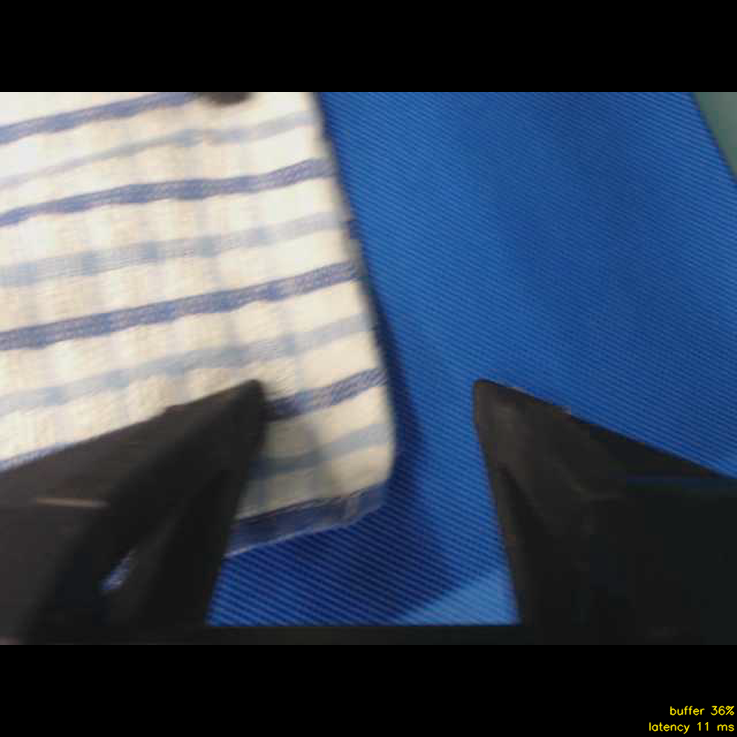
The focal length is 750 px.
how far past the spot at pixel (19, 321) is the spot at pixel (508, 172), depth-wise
By about 0.033 metres.
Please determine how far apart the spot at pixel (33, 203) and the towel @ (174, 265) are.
They're about 0.032 metres apart.
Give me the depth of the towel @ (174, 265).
0.161 metres, roughly.
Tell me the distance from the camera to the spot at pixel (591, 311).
0.182 metres, roughly.
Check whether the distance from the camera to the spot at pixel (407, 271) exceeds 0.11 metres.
Yes.
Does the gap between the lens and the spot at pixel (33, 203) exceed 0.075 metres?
Yes.
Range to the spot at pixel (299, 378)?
The camera is 0.160 metres from the spot at pixel (299, 378).
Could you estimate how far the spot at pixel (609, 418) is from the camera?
Looks like 0.176 metres.
